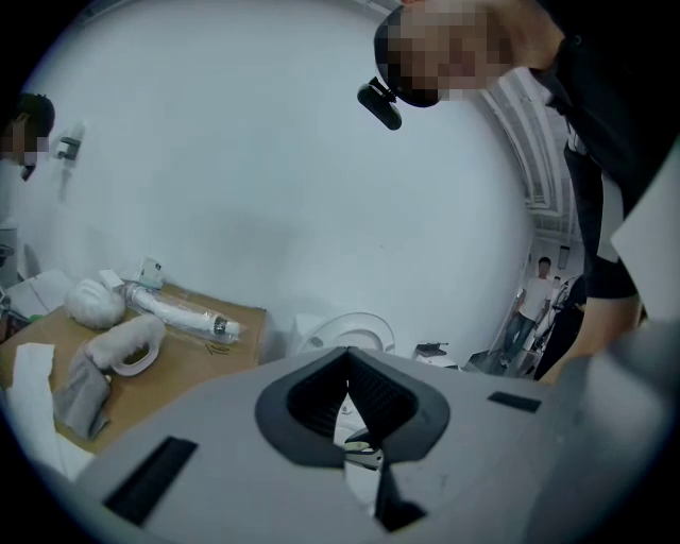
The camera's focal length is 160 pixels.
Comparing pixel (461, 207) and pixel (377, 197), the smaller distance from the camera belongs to pixel (377, 197).
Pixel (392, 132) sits 0.568 metres from the camera.
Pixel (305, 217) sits 0.553 metres from the camera.
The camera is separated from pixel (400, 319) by 0.832 metres.
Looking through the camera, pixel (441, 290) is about 0.909 metres away.
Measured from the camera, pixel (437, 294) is 0.901 metres away.
